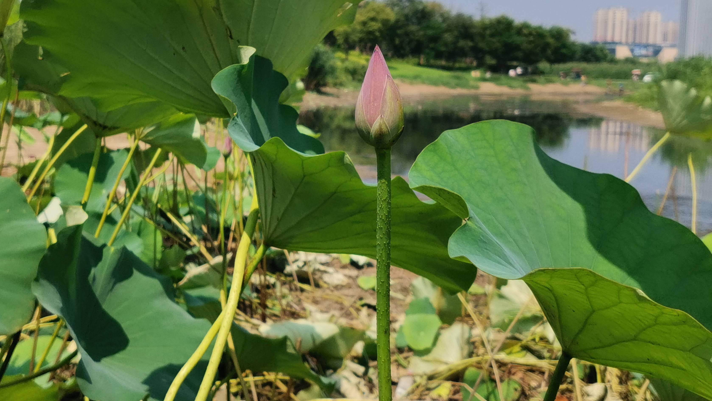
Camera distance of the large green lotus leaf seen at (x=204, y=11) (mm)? Around 843 millimeters.
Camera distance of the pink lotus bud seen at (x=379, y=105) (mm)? Around 790 millimeters.
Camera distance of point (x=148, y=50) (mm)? Around 849 millimeters.
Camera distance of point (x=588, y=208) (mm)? Around 832 millimeters.
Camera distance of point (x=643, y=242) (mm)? Around 827 millimeters.
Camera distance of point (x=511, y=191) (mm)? Around 834 millimeters.
